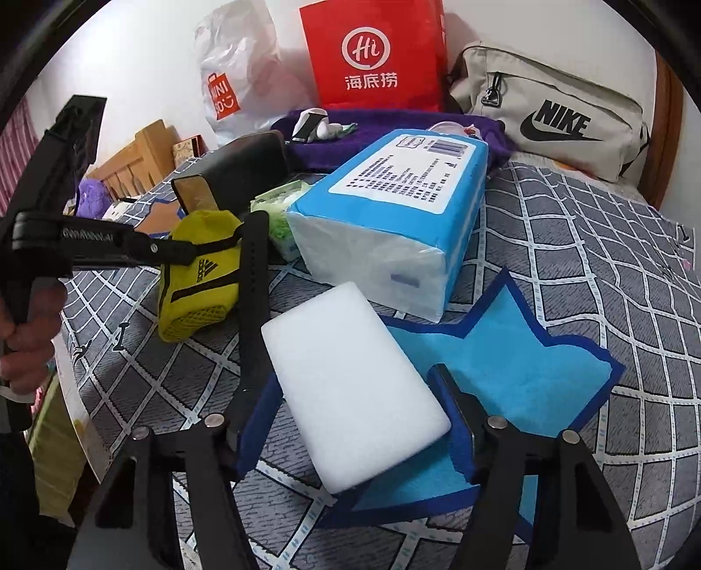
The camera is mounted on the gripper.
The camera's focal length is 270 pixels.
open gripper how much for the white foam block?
49 mm.

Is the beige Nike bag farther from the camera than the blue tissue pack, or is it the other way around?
The beige Nike bag.

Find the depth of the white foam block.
95 mm.

